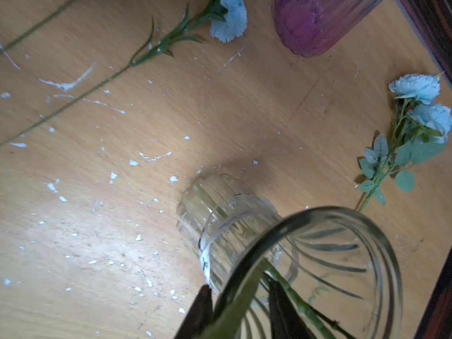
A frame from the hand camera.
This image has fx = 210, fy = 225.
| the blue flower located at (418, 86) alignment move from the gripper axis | right: 30.9cm / up: 5.3cm |
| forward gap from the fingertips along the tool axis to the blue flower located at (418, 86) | 32.3cm |
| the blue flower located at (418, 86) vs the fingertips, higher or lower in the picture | higher |
